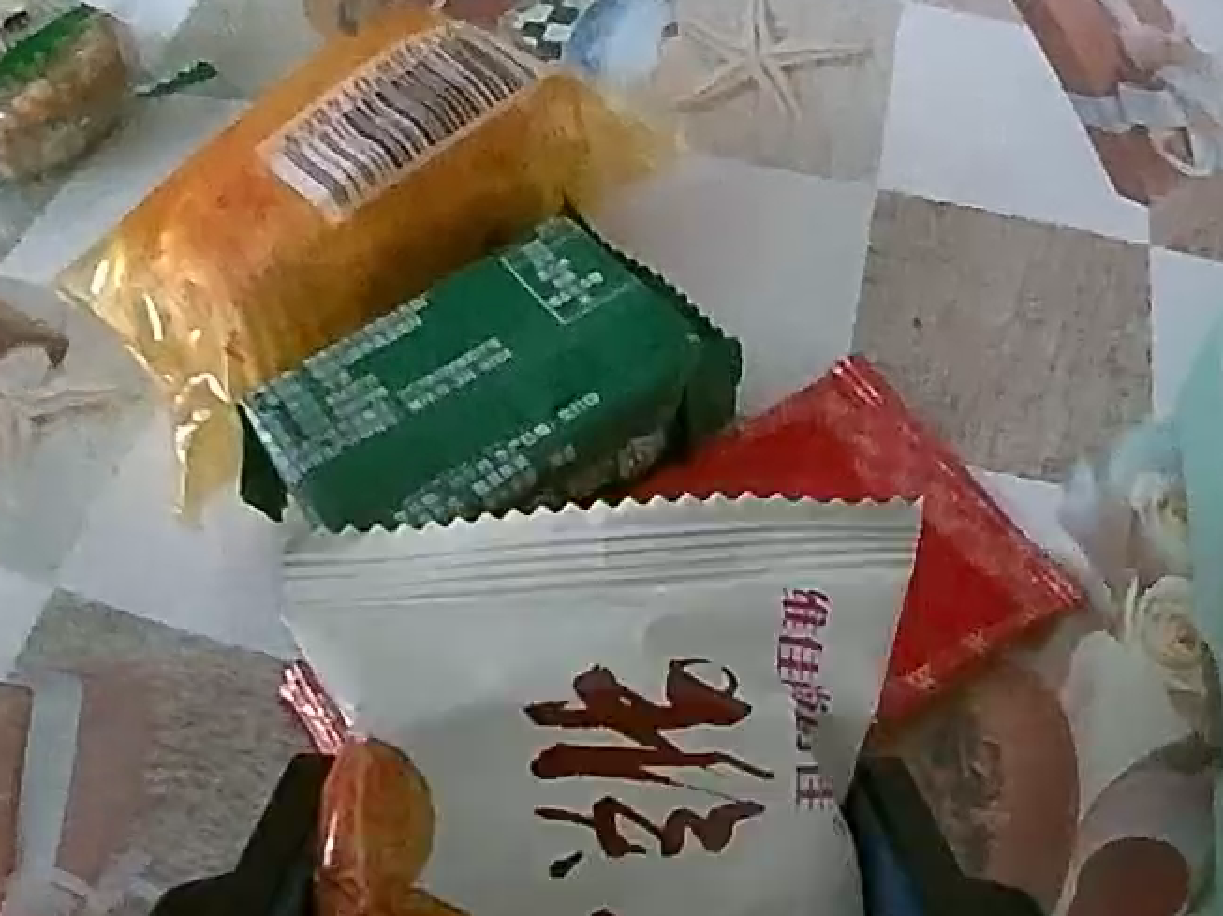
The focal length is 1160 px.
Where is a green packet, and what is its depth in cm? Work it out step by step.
Pixel: (491, 375)
Edges: (302, 513), (684, 298)
Span in the image = √((684 - 302)² + (513 - 298)²) = 438 px
Real span ≈ 7.1 cm
Distance from the camera = focal length × real span / span in the image = 1160 × 7.1 / 438 = 18.8 cm
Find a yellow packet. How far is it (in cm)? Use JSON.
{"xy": [360, 206], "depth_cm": 18.5}
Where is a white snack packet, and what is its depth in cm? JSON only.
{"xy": [594, 901], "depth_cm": 9.7}
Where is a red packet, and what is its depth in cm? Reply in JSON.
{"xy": [965, 570], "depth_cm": 17.7}
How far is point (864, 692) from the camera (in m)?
0.11
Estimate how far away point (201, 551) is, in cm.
19.1
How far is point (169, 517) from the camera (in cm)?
19.5
